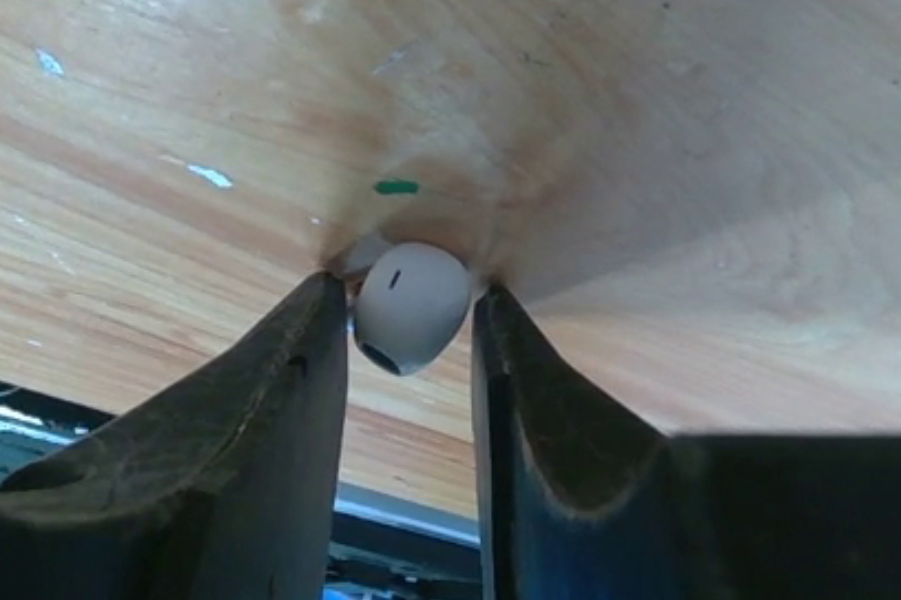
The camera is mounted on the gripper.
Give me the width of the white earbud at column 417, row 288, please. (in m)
The span of the white earbud at column 417, row 288 from edge to edge is 0.016m.

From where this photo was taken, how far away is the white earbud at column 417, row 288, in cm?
The distance from the camera to the white earbud at column 417, row 288 is 13.9cm.

